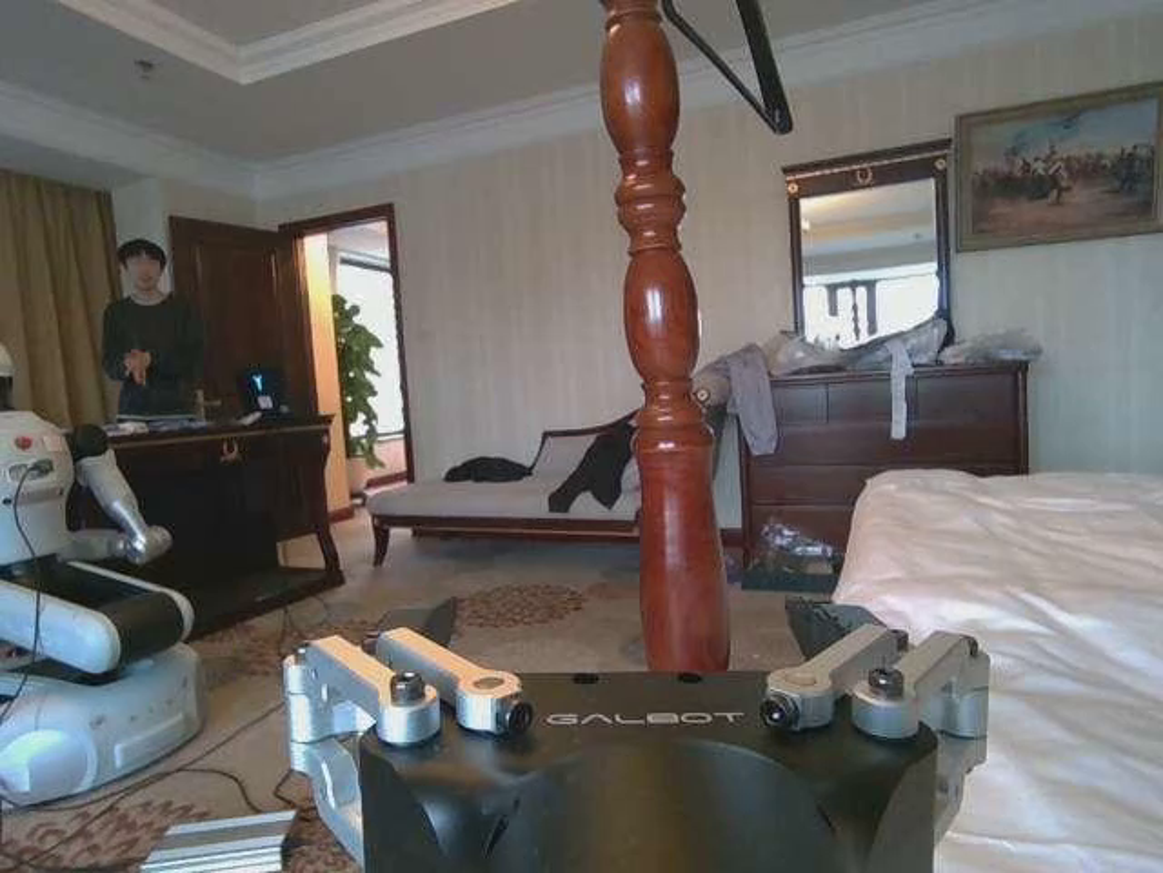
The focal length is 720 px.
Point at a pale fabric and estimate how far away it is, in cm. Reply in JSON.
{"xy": [1040, 564], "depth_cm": 90.1}
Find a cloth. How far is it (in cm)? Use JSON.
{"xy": [478, 468], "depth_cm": 415.8}
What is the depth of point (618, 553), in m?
3.751
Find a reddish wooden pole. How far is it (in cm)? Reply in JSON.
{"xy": [684, 586], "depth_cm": 76.1}
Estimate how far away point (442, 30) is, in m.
3.154
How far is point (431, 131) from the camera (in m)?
4.278
